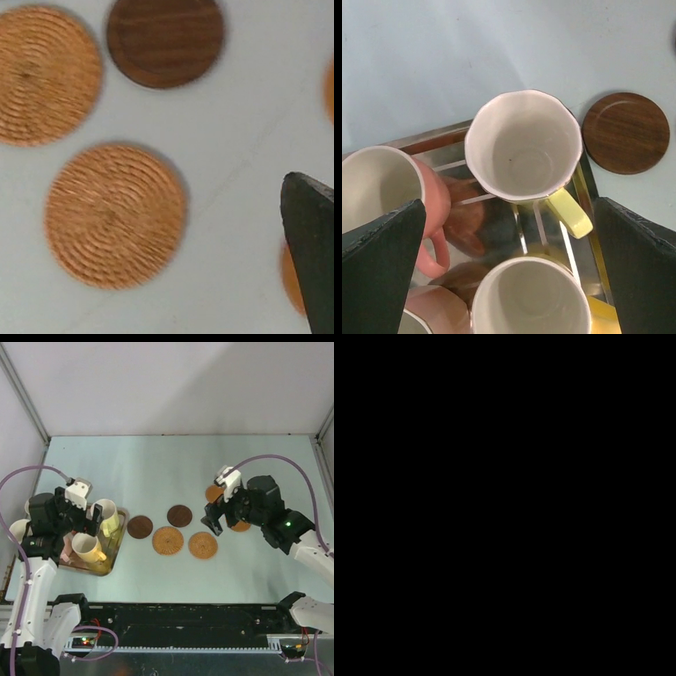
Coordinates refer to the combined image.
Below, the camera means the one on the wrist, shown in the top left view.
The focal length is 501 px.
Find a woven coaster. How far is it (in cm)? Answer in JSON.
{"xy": [116, 215], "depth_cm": 35.1}
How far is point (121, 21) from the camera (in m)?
0.377
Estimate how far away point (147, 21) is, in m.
0.376
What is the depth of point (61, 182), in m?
0.356
